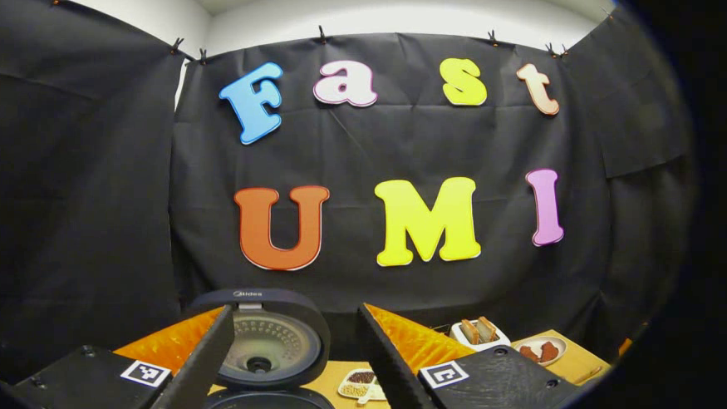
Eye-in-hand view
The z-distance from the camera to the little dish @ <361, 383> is 56.3 cm.
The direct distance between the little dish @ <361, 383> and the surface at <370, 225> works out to 53.5 cm.
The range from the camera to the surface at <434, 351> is 10.0 cm.
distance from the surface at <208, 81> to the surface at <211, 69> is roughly 7.6 cm
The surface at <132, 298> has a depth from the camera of 53.3 cm.
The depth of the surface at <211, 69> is 85.0 cm.
